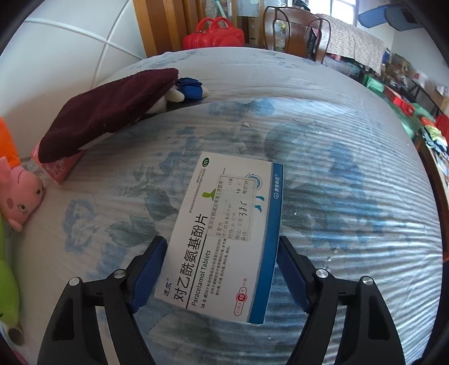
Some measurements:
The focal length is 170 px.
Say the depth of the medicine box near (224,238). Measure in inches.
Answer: 4.3 in
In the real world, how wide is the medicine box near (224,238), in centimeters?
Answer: 7.1 cm
